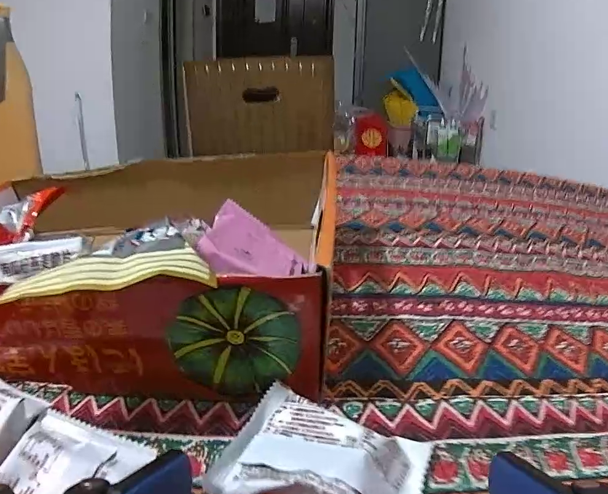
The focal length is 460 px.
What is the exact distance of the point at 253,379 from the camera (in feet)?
0.641

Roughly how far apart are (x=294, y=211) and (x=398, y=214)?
0.370ft

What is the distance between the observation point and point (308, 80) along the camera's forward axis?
1.157m

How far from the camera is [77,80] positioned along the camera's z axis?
2.488 m

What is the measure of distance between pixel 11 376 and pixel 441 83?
2.917 metres

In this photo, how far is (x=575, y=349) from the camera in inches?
9.41

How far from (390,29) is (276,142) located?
2.001 meters

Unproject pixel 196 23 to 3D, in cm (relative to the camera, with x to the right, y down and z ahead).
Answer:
(-102.6, -216.5, 391.1)

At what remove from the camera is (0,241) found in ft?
0.890

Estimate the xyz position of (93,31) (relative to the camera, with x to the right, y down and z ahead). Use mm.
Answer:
(-1276, -1375, 2363)

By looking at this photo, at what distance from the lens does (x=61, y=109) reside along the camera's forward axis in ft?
8.395

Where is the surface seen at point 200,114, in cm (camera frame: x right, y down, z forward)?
(-26.4, -34.6, 112.2)

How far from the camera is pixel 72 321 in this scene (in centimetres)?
18.5

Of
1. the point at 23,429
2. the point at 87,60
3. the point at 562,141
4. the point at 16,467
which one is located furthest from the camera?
the point at 87,60

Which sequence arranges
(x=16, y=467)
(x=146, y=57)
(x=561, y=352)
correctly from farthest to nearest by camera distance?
(x=146, y=57)
(x=561, y=352)
(x=16, y=467)

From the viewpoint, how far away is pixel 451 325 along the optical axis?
26.3cm

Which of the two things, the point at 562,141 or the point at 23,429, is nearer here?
the point at 23,429

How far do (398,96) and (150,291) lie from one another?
8.721 feet

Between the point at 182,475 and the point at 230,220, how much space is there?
0.190 m

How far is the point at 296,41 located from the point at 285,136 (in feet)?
12.173

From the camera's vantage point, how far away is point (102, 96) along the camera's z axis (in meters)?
2.531

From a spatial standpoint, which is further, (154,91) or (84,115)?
(154,91)

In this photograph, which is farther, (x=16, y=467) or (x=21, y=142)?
(x=21, y=142)
